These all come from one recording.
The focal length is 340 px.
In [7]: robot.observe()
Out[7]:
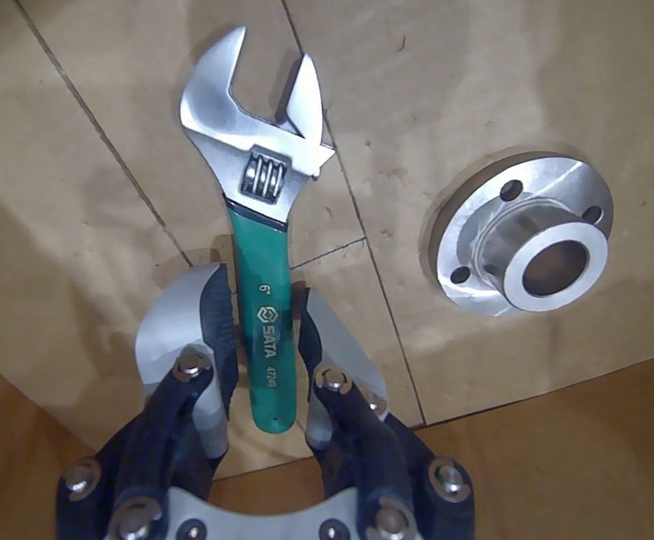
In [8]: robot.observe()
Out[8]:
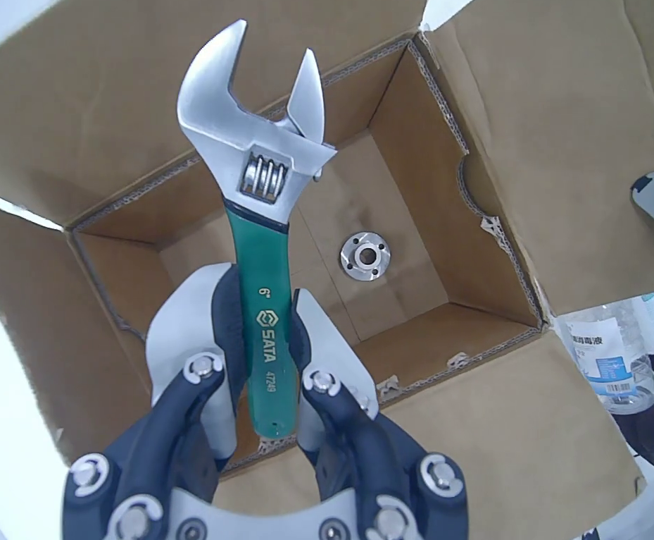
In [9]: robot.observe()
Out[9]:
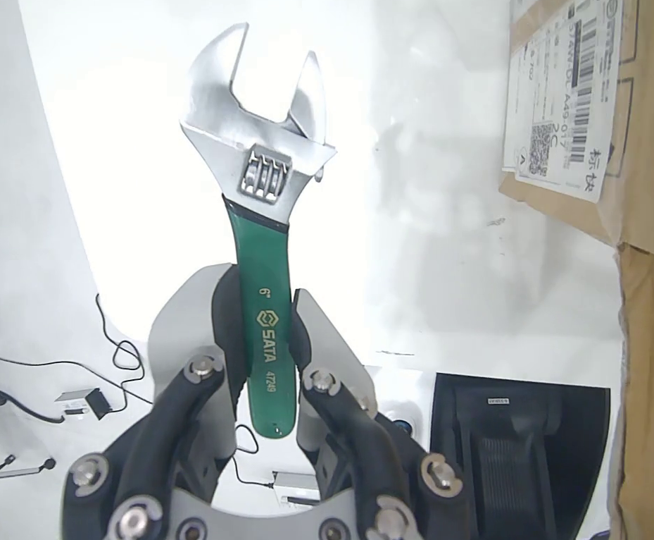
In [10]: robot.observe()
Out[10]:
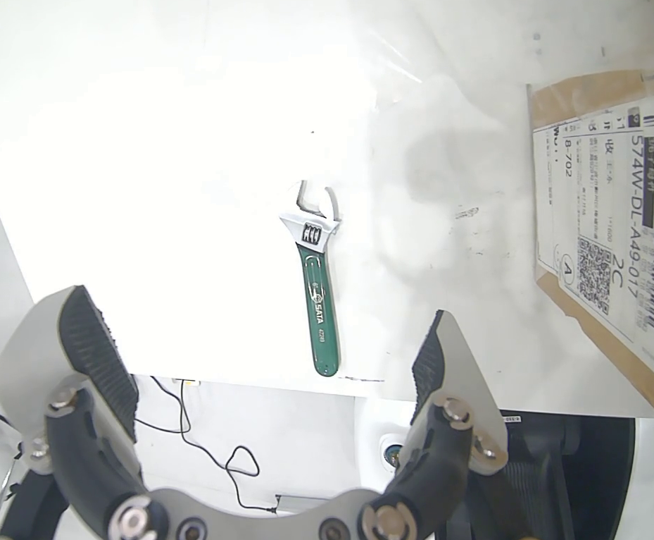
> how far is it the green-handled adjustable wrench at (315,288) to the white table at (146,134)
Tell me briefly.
About 17.5 cm, straight-line.
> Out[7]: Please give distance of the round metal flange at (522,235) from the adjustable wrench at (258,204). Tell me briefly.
7.9 cm or so.
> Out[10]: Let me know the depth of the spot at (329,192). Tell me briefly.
Somewhere near 23.8 cm.
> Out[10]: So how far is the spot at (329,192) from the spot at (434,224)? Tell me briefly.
Roughly 7.1 cm.
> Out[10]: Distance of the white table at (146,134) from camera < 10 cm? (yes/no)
no
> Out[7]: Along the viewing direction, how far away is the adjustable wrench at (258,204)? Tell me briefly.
Around 10.8 cm.
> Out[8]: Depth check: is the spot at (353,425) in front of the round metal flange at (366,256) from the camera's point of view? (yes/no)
yes
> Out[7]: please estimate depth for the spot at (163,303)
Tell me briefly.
About 9.5 cm.
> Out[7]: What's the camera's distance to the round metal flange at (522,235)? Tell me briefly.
The round metal flange at (522,235) sits about 10.6 cm away.
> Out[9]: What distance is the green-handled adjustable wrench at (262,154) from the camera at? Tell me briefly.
Maybe 10.2 cm.
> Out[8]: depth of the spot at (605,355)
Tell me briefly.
Looks like 41.6 cm.
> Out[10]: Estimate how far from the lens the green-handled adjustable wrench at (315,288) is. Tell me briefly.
It's 25.5 cm away.
